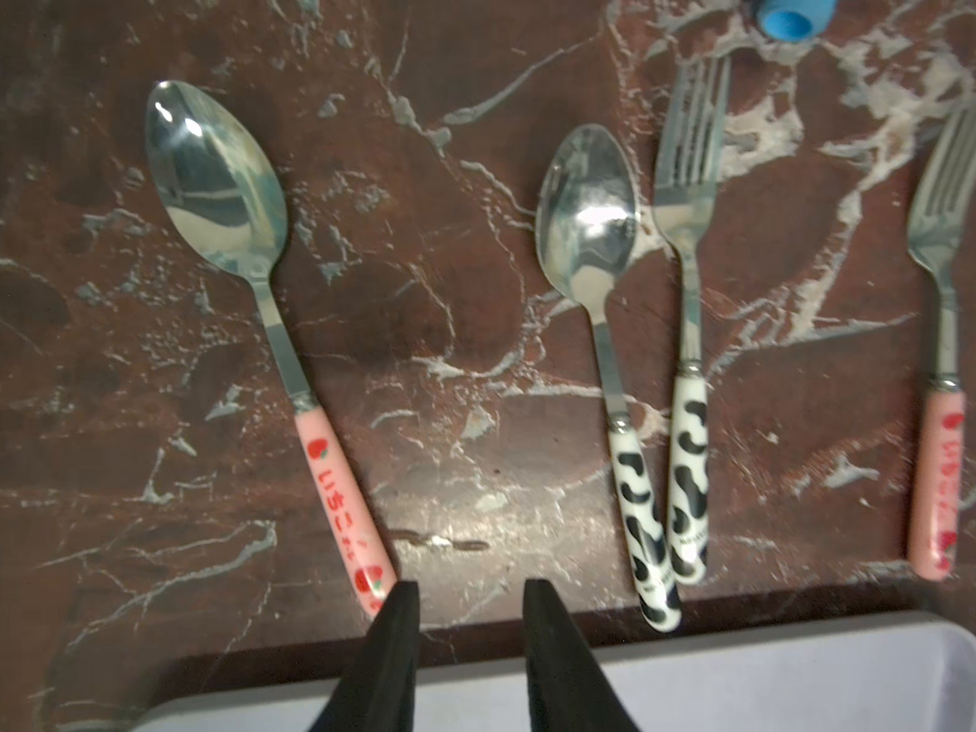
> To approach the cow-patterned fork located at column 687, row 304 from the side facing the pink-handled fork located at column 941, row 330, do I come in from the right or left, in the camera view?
Right.
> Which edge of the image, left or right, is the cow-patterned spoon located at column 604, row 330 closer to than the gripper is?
Right.
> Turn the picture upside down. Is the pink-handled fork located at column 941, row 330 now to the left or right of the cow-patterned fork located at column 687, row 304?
Left.
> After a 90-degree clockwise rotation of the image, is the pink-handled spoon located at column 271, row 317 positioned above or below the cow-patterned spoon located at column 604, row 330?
Above.
